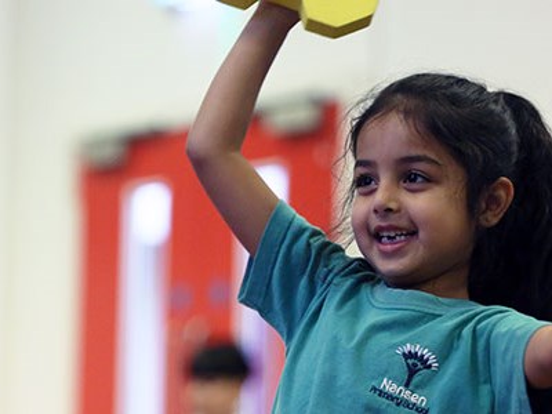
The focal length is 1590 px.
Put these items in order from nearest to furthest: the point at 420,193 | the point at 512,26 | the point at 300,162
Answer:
the point at 420,193, the point at 512,26, the point at 300,162

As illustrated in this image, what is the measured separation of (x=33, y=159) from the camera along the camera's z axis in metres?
7.13

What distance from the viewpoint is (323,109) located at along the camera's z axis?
592 centimetres

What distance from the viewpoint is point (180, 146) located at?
652cm

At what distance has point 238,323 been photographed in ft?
20.6

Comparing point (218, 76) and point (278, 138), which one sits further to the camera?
point (278, 138)

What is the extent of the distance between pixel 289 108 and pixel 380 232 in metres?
4.12

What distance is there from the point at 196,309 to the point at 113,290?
1.66 feet

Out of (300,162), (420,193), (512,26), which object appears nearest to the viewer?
(420,193)

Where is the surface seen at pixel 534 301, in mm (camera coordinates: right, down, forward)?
(328, 120, 2033)

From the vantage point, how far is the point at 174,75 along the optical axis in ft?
21.3

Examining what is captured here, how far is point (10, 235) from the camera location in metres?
7.19

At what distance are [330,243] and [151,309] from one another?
15.5 ft

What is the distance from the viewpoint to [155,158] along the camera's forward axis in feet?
21.9

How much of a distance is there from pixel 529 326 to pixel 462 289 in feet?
0.65

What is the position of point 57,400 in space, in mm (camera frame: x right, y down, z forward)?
(-970, 861, 6995)

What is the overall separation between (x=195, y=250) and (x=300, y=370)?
4560 mm

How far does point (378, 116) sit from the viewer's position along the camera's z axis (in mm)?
1985

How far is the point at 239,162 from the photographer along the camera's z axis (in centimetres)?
206

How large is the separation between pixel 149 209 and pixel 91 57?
2.35 ft

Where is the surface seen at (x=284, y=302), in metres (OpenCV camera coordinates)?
(0.01, 0.12, 2.07)

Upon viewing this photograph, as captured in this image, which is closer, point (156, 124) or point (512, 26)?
point (512, 26)
